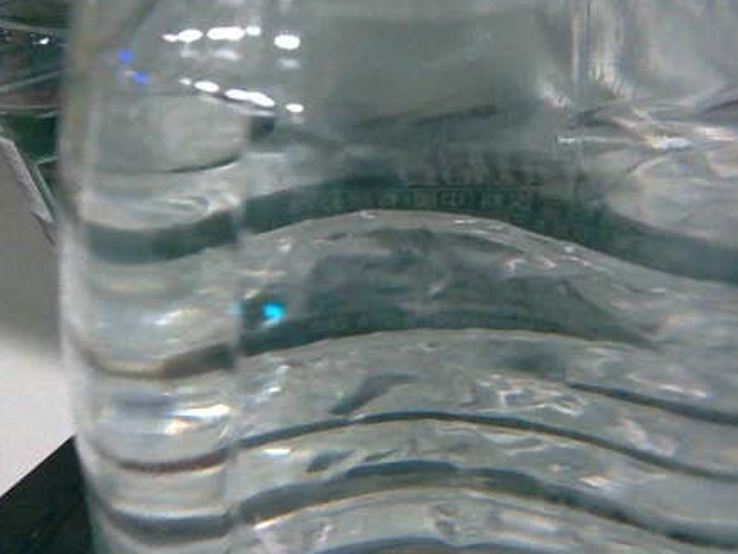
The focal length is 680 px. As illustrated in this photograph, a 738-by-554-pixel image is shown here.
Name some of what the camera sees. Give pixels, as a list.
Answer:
- bottle (456, 333)

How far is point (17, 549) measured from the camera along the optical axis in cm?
6.9

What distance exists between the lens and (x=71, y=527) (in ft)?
0.252

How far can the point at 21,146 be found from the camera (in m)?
0.177

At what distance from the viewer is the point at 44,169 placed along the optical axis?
178 mm

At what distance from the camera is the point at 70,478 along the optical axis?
0.258 ft

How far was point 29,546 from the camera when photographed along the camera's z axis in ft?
0.229
